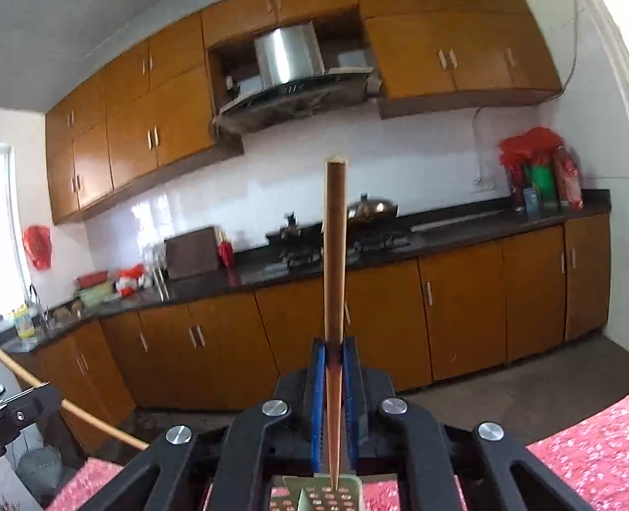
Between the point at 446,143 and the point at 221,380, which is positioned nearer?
the point at 221,380

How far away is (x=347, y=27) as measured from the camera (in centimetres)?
152.7

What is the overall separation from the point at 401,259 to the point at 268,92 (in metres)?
1.015

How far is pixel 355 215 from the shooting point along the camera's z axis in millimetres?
1505

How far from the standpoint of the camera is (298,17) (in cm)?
135.4

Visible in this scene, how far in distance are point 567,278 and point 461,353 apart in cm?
69.3

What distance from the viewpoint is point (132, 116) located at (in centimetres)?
157.7

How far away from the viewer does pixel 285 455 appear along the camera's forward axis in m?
0.064

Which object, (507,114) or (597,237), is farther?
(507,114)

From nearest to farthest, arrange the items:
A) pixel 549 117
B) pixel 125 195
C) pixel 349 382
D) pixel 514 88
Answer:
pixel 349 382 → pixel 514 88 → pixel 549 117 → pixel 125 195

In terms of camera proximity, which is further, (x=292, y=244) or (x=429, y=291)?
(x=292, y=244)

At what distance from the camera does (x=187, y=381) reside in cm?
159.6

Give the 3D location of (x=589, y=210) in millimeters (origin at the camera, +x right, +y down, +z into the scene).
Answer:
(1409, -252, 1126)

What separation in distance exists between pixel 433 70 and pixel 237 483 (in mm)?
1734

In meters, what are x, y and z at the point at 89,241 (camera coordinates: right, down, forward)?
(-1.993, -0.148, 2.232)

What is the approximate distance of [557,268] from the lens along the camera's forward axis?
1202mm

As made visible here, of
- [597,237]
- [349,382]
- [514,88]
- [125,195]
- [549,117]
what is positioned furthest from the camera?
[125,195]

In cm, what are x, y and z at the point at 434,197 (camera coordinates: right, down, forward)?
(73.4, -36.4, 179.2)

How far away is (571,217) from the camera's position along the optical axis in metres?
1.148

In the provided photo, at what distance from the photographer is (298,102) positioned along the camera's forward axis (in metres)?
1.503

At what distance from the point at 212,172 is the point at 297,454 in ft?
6.919

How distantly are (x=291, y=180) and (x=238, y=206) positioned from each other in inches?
15.25

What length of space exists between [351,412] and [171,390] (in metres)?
1.948
